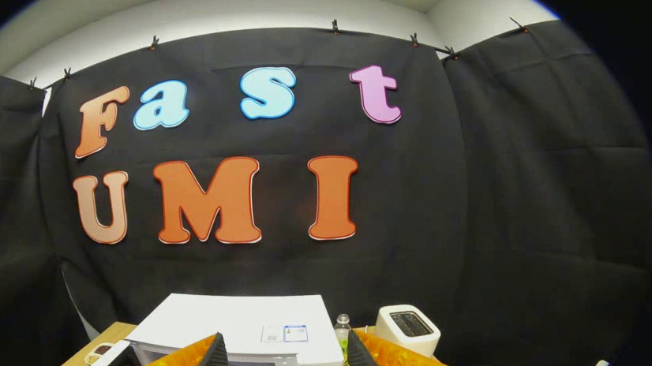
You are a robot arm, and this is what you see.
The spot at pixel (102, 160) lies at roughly 680 mm from the camera.
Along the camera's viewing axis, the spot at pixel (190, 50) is 782 mm out.
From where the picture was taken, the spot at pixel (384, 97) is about 900 mm away.
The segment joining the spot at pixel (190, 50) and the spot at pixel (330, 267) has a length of 1093 mm.
